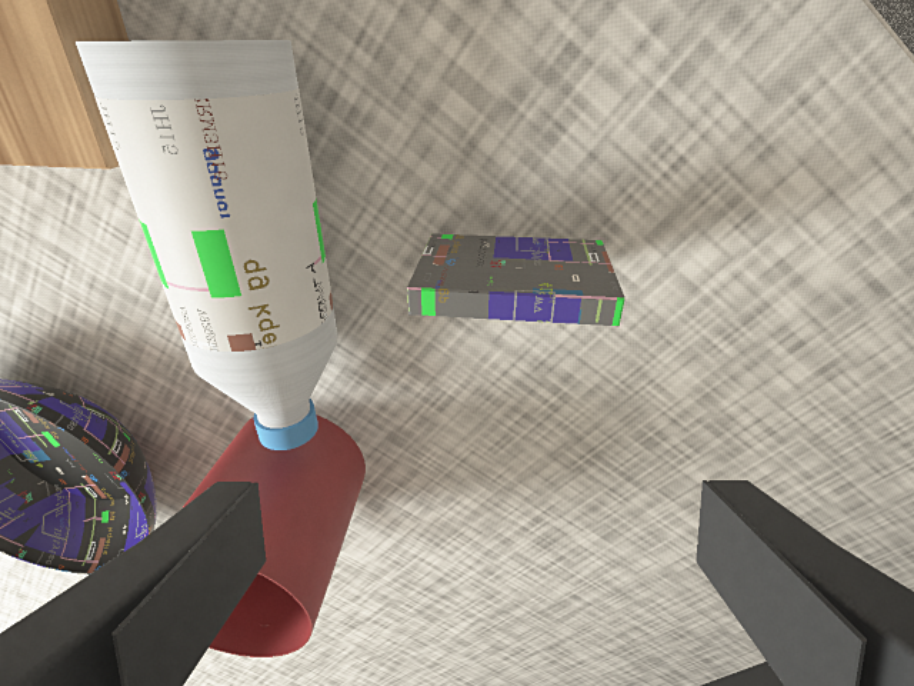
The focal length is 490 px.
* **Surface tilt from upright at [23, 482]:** 46°
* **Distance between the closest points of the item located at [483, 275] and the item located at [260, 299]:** 42mm
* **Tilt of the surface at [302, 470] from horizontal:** 89°
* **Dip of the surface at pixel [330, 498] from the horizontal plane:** 89°
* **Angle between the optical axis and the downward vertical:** 33°
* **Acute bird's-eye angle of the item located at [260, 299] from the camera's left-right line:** 90°
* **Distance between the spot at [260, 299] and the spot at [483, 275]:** 85mm
